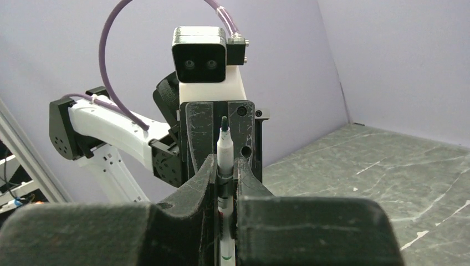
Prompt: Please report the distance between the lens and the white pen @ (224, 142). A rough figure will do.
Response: 12 centimetres.

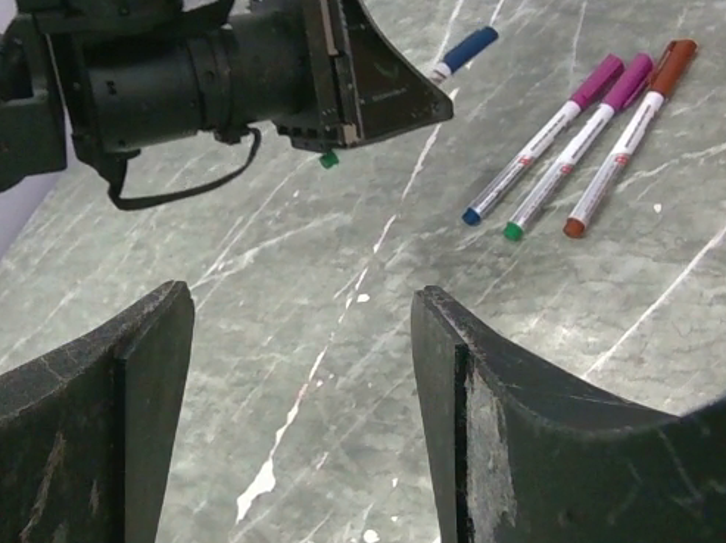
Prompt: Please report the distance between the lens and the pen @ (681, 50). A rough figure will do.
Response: 37 centimetres.

